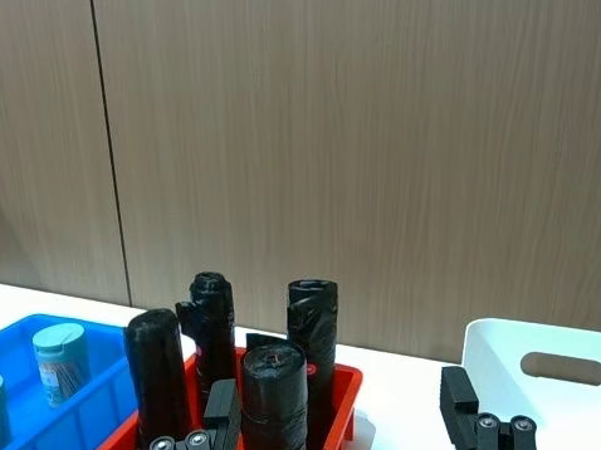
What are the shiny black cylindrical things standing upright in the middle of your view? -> Rolls of black plastic bags
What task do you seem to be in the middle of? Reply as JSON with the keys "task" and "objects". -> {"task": "sorting or picking items from containers", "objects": ["black rolls", "red container", "blue container", "white container"]}
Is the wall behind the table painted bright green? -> No, the wall has a light brown wood-grain finish.
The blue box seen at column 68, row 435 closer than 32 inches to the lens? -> Yes
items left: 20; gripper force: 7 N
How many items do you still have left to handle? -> 20 items
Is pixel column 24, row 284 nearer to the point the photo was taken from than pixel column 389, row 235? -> No
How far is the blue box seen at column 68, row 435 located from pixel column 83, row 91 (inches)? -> About 17.5 inches
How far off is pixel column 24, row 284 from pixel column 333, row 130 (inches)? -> About 23.3 inches
